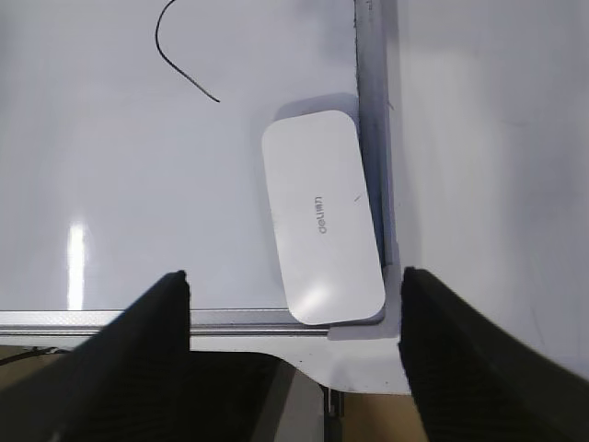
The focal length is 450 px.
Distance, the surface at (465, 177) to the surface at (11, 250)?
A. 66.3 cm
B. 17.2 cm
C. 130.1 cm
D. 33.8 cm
D. 33.8 cm
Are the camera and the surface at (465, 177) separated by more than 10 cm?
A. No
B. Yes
B. Yes
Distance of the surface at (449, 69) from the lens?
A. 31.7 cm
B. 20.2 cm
A. 31.7 cm
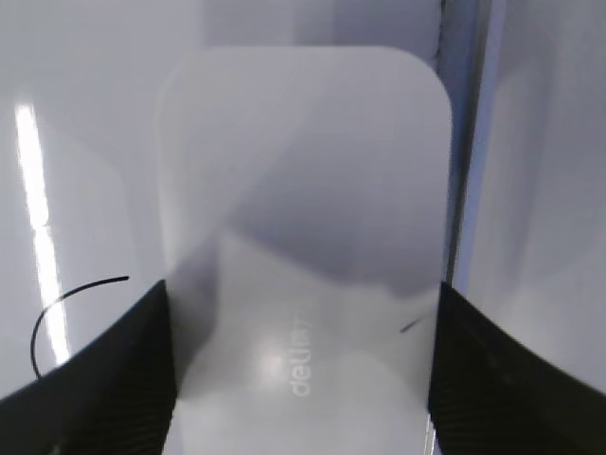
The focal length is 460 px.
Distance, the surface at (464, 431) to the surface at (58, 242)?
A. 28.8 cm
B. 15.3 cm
B. 15.3 cm
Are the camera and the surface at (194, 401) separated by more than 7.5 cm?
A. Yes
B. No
A. Yes
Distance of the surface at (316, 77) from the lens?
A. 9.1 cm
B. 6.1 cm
A. 9.1 cm
